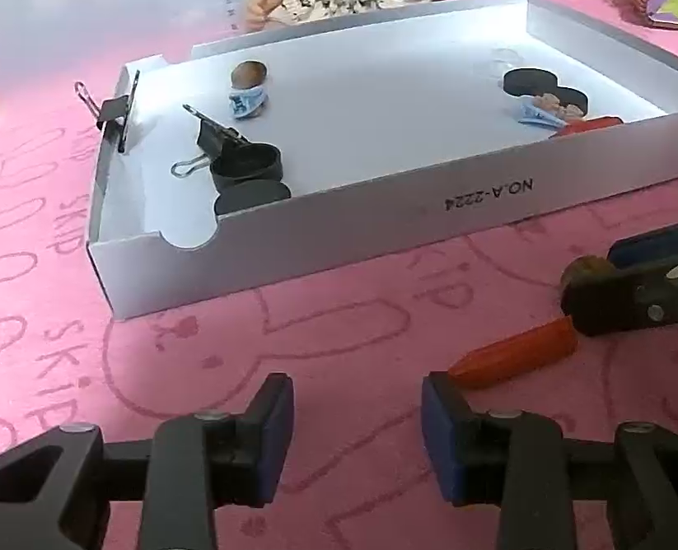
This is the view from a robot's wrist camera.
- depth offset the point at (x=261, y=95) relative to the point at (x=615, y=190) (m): 0.104
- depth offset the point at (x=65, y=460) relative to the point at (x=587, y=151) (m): -0.144
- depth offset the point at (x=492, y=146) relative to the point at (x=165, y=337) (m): 0.079
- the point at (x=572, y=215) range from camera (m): 0.241
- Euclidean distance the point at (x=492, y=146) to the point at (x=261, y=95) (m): 0.141
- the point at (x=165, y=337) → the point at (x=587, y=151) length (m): 0.176
